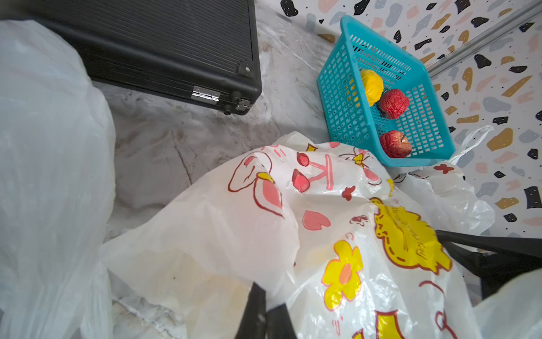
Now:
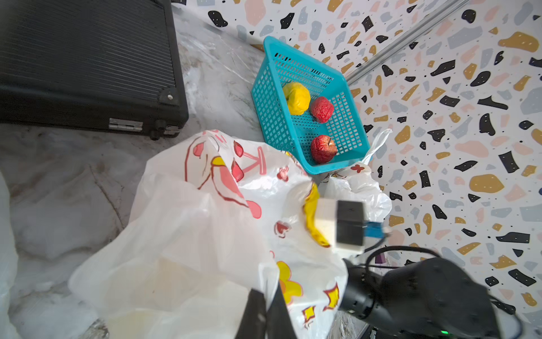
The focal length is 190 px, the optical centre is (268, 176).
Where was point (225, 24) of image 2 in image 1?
[296, 13]
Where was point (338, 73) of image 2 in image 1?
[419, 62]
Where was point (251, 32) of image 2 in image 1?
[321, 21]
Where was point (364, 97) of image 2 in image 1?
[445, 95]
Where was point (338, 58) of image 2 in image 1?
[416, 48]
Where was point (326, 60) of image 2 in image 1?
[403, 49]
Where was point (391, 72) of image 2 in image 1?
[488, 62]
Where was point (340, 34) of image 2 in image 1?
[424, 17]
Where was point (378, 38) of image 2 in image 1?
[473, 21]
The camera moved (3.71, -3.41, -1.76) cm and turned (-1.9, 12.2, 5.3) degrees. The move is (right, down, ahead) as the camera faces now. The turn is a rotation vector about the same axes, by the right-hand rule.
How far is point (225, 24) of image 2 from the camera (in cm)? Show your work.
In image 1: (296, 13)
Lens distortion: small, but non-square pixels can throw off triangulation
Depth ≈ 43.6 cm
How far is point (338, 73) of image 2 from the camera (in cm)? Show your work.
In image 1: (419, 62)
Lens distortion: small, but non-square pixels can throw off triangulation
Depth ≈ 54.3 cm
